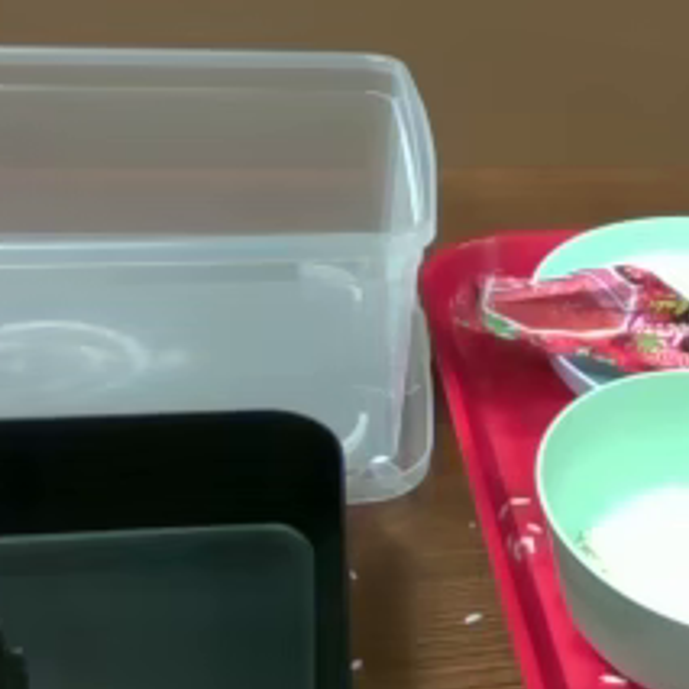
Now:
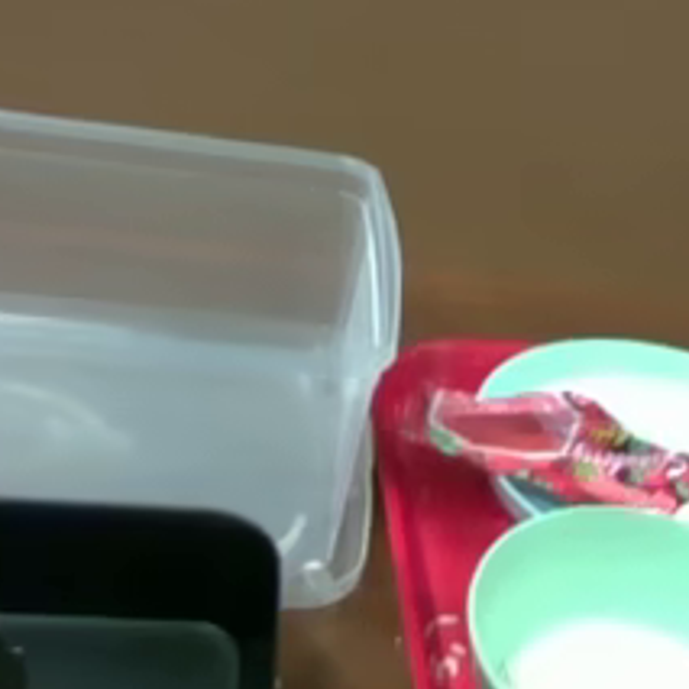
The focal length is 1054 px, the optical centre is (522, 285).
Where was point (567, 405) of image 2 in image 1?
[622, 280]
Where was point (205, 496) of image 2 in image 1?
[261, 399]
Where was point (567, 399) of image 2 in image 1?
[622, 273]
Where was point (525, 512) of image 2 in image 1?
[586, 386]
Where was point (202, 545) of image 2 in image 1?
[258, 447]
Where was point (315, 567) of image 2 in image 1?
[382, 462]
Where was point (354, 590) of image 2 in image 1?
[423, 480]
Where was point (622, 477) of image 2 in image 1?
[686, 346]
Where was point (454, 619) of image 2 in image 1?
[527, 500]
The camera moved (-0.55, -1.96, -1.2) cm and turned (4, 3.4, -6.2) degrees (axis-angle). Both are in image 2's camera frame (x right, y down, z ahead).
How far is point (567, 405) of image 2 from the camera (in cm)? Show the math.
Same point in image 1: (622, 280)
Lens distortion: small
With the camera's turn undone = (622, 280) rotated by (-4, -3.4, 6.2) degrees = (555, 361)
Parallax in y = 361 - 405 = -44 px
Pixels from centre = 361 - 285 = 76 px
Depth = (focal length · move down - pixels from centre · move ahead) / parallax = (1054 · (-1.96) - 76 · (-1.2)) / (-44) = (-2065.84 - (-91.2)) / (-44) = -1974.64 / (-44) = 44.9 cm
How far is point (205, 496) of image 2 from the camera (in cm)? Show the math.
Same point in image 1: (261, 399)
Lens distortion: small
With the camera's turn undone = (261, 399) rotated by (-4, -3.4, 6.2) degrees = (176, 443)
Parallax in y = 443 - 496 = -53 px
Pixels from centre = 443 - 285 = 158 px
Depth = (focal length · move down - pixels from centre · move ahead) / parallax = (1054 · (-1.96) - 158 · (-1.2)) / (-53) = (-2065.84 - (-189.6)) / (-53) = -1876.24 / (-53) = 35.4 cm
